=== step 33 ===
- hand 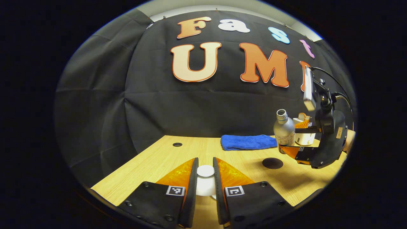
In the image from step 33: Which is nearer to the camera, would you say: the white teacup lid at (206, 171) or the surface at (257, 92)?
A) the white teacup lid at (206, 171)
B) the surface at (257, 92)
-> A)
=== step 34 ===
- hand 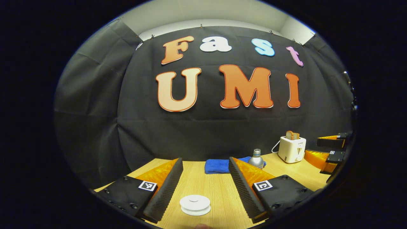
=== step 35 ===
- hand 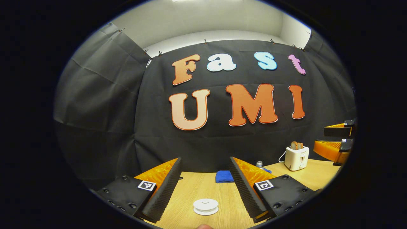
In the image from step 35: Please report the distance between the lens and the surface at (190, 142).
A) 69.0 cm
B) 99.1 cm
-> A)
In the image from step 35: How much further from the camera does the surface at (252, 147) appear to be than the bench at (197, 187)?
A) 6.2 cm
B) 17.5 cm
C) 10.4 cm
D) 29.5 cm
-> B)
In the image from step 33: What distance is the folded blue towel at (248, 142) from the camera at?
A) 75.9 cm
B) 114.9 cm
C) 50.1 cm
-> C)
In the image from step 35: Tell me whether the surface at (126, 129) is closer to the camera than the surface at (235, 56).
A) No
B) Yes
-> B)
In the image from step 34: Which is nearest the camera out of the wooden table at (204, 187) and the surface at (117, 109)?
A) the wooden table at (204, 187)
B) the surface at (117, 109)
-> A)
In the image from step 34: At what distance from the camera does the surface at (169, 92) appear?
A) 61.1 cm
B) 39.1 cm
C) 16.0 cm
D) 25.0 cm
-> A)
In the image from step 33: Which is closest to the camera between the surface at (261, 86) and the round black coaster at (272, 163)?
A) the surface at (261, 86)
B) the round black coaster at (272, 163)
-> B)
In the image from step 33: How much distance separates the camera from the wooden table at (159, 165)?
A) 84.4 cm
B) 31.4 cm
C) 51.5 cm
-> B)
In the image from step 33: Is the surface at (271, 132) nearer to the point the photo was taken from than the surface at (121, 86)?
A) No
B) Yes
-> A)
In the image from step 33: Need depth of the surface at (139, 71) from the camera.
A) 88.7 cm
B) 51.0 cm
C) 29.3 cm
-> B)
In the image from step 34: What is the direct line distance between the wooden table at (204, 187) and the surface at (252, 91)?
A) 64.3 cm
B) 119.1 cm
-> A)
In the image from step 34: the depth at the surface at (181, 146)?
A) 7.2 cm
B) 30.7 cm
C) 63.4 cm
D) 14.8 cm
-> C)
